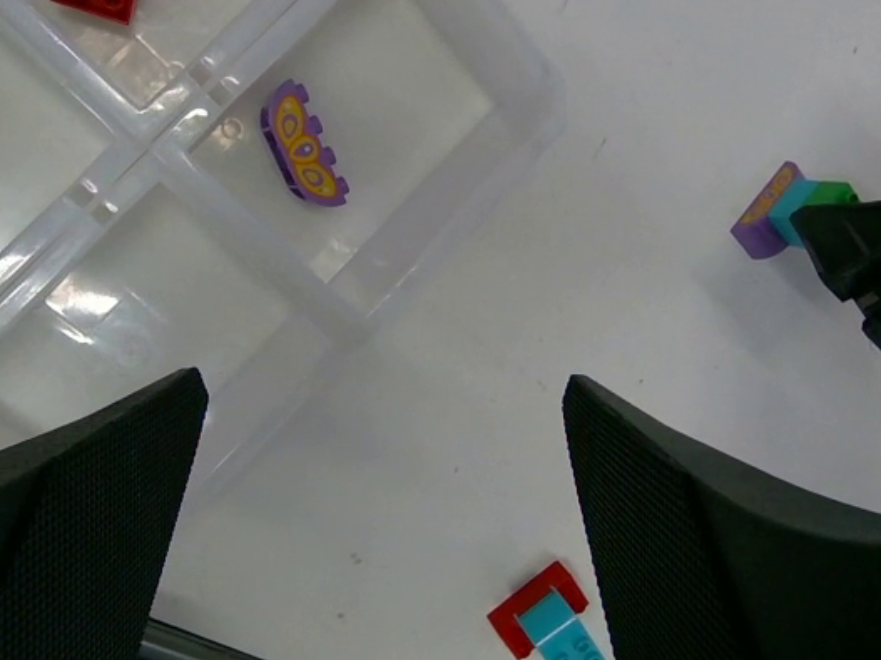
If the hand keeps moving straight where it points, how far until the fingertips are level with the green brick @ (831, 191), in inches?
8.9 inches.
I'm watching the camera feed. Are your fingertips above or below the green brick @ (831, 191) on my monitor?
Below.
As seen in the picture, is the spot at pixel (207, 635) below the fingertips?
Yes.
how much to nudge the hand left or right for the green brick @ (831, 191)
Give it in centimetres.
Right 26.2 centimetres.
